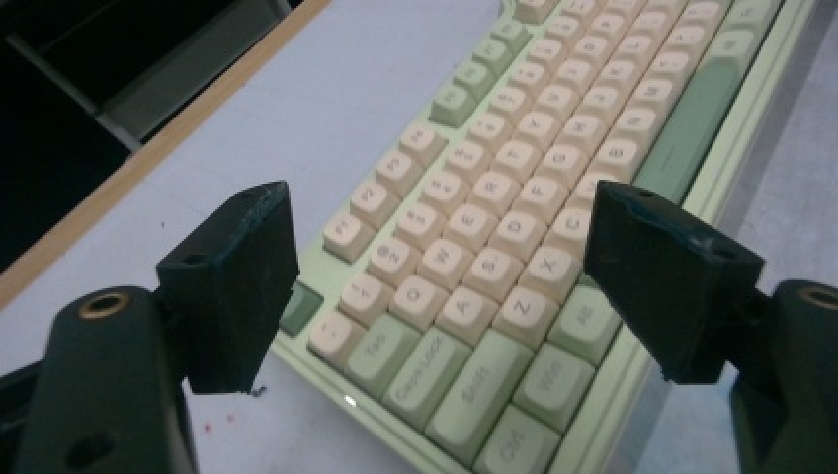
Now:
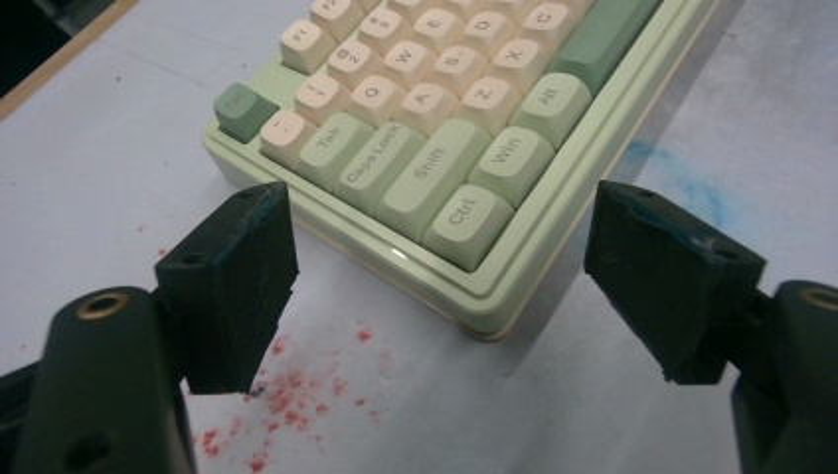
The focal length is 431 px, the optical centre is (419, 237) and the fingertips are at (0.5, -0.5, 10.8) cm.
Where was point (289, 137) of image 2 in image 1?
[337, 342]
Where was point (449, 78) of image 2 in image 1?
[488, 285]
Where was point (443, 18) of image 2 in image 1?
[476, 215]
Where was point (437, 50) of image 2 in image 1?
[473, 248]
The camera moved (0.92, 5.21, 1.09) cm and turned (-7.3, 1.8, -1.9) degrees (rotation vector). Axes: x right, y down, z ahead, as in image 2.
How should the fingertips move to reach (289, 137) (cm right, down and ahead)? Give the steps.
In image 1: (337, 342)
Lens distortion: small
Without the rotation = (337, 342) rotated by (7.3, -1.8, 1.9) degrees = (322, 283)
Parallax in y = 283 − 137 = 146 px
Pixels from centre = 283 − 237 = 46 px
Depth = (focal length × move down − pixels from centre × move ahead) ÷ parallax = (431 × 5.21 − 46 × 1.09) ÷ 146 = (2245.51 − 50.14) ÷ 146 = 2195.37 ÷ 146 = 15.0 cm
Right of the camera = (x − centre x) × depth ÷ focal length = (289 − 419) × 15.0 ÷ 431 = -4.5 cm
Down from the camera = (y − centre y) × depth ÷ focal length = (137 − 237) × 15.0 ÷ 431 = -3.5 cm
Offset = (right, down, depth) − fingertips = (-4.5, -3.5, 15.0) − (0.5, -0.5, 10.8) = (-5.0, -3.0, 4.2) cm
Between the fingers? no
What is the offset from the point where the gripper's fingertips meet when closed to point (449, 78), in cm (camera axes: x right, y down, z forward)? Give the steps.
In image 1: (488, 285)
Lens distortion: small
Without the rotation = (488, 285) rotated by (7.3, -1.8, 1.9) degrees = (473, 232)
Parallax in y = 232 − 78 = 154 px
Pixels from centre = 232 − 237 = -5 px
Depth = (focal length × move down − pixels from centre × move ahead) ÷ parallax = (431 × 5.21 − (-5) × 1.09) ÷ 154 = (2245.51 − (-5.45)) ÷ 154 = 2250.96 ÷ 154 = 14.6 cm
Right of the camera = (x − centre x) × depth ÷ focal length = (449 − 419) × 14.6 ÷ 431 = 1.0 cm
Down from the camera = (y − centre y) × depth ÷ focal length = (78 − 237) × 14.6 ÷ 431 = -5.4 cm
Offset = (right, down, depth) − fingertips = (1.0, -5.4, 14.6) − (0.5, -0.5, 10.8) = (0.5, -4.9, 3.8) cm
Between the fingers? no
